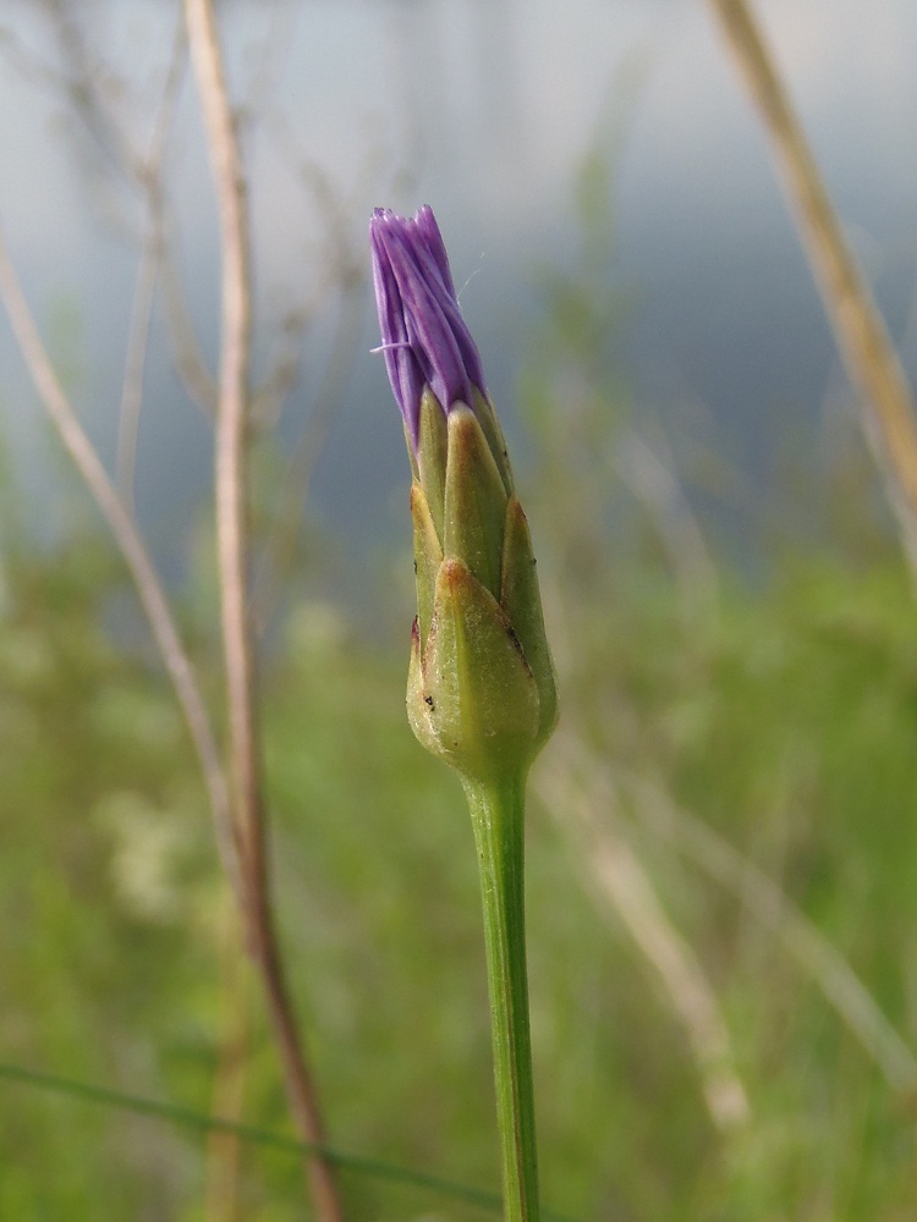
How far back from the lens is the purple tubular floret located at (421, 317)? Use a full sentence.
=> Measured from the camera, the purple tubular floret located at (421, 317) is 0.095 metres away.
How far back from the lens is the unopened flower head located at (457, 521)? Use a full sentence.
=> Measured from the camera, the unopened flower head located at (457, 521) is 0.092 metres away.
what length is the unopened flower head located at (457, 521)
Use a full sentence.
=> The longest measurement of the unopened flower head located at (457, 521) is around 0.030 metres.
